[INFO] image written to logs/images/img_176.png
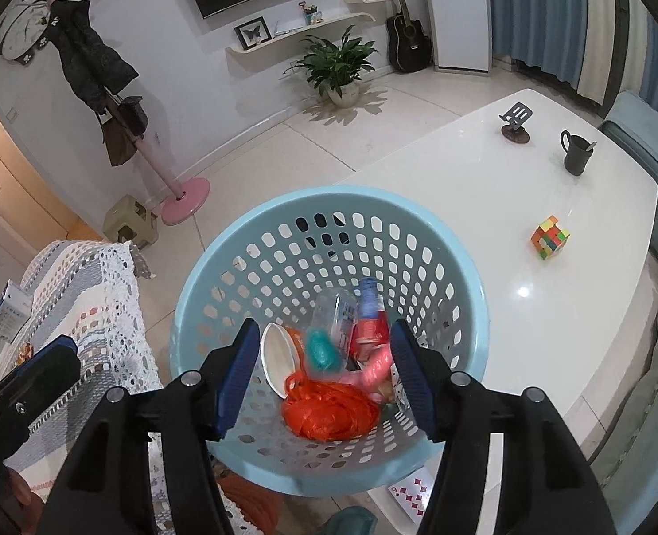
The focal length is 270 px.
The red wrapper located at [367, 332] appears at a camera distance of 298 millimeters.
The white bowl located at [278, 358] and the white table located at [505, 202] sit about 544 millimeters from each other.
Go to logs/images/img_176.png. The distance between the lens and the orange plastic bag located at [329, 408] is 263 millimeters.
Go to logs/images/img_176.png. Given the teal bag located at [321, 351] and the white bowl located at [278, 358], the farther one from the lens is the white bowl.
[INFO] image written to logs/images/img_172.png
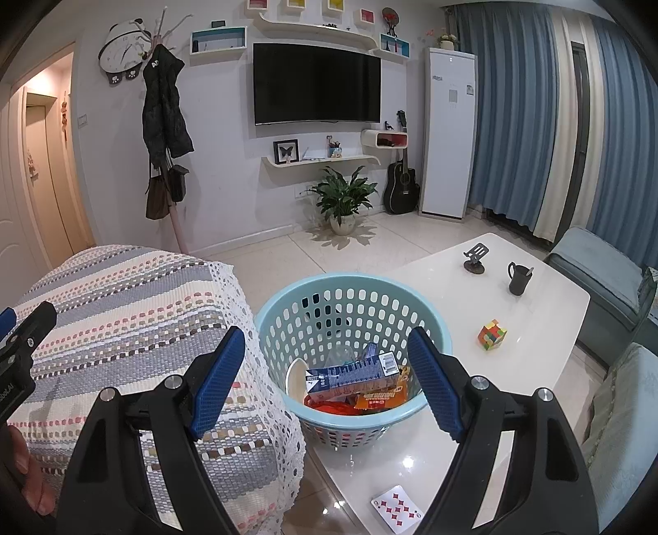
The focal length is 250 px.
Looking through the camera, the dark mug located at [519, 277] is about 718 millimeters away.
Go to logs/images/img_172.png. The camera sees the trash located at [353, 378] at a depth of 329 millimeters.
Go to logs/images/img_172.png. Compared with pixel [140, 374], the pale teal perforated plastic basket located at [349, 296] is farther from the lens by 270 millimeters.
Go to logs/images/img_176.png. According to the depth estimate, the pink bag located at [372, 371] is 283 millimeters from the camera.
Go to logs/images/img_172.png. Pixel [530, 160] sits 1661 millimeters from the camera.
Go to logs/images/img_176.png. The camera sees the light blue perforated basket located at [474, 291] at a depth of 178 millimeters.
